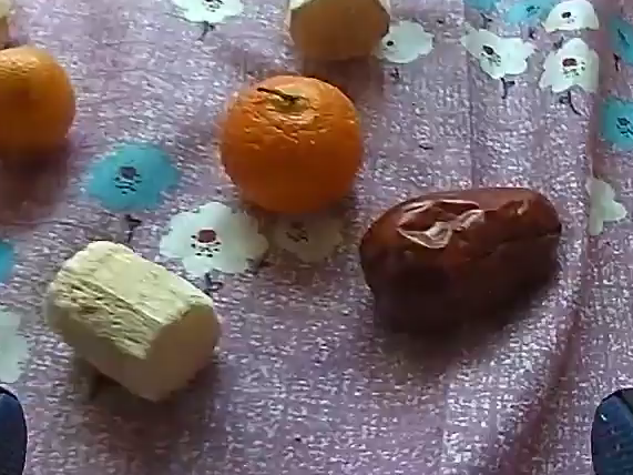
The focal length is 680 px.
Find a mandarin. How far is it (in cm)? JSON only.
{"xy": [289, 144], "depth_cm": 16.2}
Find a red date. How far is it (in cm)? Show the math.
Location: (459, 252)
Opposite edges: (450, 191), (476, 321)
Span in the image = √((476 − 450)² + (321 − 191)²) = 133 px
Real span ≈ 3.0 cm
Depth = focal length × real span ÷ span in the image = 680 × 3.0 ÷ 133 = 15.3 cm
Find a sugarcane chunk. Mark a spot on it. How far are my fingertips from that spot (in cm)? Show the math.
Where the fingertips would meet: at (315, 381), depth ≈ 12.9 cm
Sugarcane chunk: at (134, 335), depth ≈ 13.1 cm
Ahead = object depth − fingertip depth = 13.1 − 12.9 = 0.2 cm
Right of the fingertips ≈ -3.6 cm
Down from the fingertips ≈ -0.8 cm
Total distance = √(ahead² + right² + down²) = √(0.2² + (-3.6)² + (-0.8)²) = 3.7 cm
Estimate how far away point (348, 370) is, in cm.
15.4
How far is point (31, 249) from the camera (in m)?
0.170
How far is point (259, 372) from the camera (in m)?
0.153
